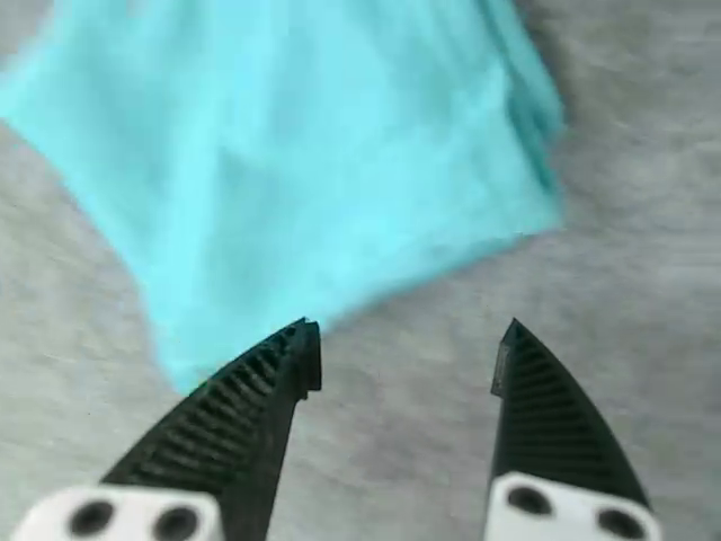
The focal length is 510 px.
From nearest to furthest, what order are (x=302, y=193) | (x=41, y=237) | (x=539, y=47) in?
(x=539, y=47), (x=302, y=193), (x=41, y=237)

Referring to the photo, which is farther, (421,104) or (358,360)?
(358,360)

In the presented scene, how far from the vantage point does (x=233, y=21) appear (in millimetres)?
198

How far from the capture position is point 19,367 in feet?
1.088

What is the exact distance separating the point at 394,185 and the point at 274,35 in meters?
0.072

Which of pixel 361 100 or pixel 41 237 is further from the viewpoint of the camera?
pixel 41 237

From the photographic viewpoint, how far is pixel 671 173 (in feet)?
0.547

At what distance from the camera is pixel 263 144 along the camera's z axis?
21.2 centimetres

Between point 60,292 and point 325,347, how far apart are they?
6.30 inches

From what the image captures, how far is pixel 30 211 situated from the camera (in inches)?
10.82

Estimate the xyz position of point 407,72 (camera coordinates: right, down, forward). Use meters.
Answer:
(0.019, -0.069, 0.183)

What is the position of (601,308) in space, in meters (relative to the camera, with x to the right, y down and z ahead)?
(0.091, 0.016, 0.190)

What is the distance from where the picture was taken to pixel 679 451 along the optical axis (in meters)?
0.200

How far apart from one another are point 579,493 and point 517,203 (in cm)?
12.7

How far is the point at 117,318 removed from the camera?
0.283 m

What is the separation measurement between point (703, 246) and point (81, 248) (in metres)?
0.280

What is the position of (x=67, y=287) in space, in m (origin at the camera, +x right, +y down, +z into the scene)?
(-0.161, 0.013, 0.287)

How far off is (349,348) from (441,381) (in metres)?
0.045

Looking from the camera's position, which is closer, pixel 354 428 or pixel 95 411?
pixel 354 428

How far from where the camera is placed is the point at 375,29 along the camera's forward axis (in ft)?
0.594

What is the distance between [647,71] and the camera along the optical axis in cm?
15.9

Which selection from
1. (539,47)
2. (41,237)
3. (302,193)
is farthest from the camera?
(41,237)

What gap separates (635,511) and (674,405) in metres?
0.147
